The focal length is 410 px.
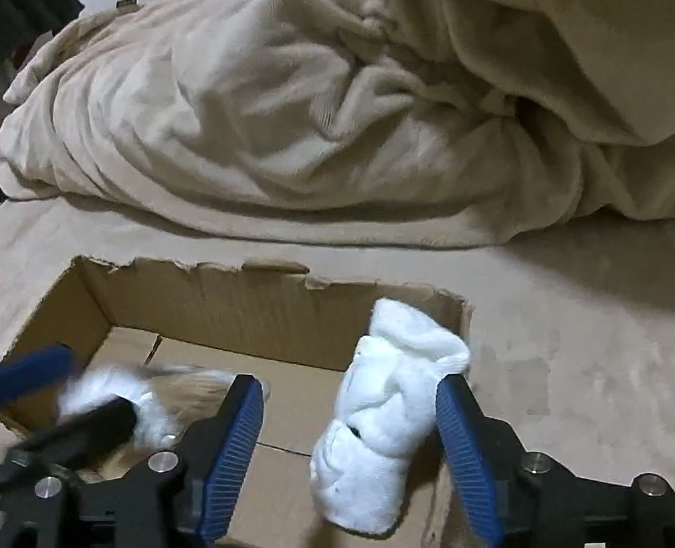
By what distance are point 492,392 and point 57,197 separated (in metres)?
0.640

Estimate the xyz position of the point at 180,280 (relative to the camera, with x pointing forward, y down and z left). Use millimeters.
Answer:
(224, 4, 89)

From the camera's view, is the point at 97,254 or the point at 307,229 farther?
the point at 97,254

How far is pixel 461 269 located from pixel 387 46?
0.175 meters

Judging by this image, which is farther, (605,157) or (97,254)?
(97,254)

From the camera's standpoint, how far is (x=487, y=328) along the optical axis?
23.7 centimetres

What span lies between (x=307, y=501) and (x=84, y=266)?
0.209 metres

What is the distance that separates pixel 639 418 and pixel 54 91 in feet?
2.403

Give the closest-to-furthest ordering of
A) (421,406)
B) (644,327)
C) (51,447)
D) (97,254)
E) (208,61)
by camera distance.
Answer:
(51,447)
(421,406)
(644,327)
(208,61)
(97,254)

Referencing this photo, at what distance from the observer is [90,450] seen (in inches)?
4.33

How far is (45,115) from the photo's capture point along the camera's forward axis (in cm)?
44.5

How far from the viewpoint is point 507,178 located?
27.5 cm

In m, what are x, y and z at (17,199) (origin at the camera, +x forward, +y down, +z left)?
(0.595, -0.141, 0.604)

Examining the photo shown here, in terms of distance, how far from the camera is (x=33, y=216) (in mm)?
509

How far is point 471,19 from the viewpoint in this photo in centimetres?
21.1

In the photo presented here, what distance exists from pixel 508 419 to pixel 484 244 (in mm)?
139

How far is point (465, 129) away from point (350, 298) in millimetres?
170

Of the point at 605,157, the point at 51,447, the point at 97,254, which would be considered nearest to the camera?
the point at 51,447

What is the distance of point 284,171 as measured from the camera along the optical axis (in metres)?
0.298

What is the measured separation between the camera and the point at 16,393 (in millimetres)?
150

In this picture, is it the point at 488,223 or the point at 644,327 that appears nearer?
the point at 644,327

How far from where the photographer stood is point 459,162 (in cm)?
27.7

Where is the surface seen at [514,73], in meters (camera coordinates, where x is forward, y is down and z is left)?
(0.222, -0.127, -0.111)
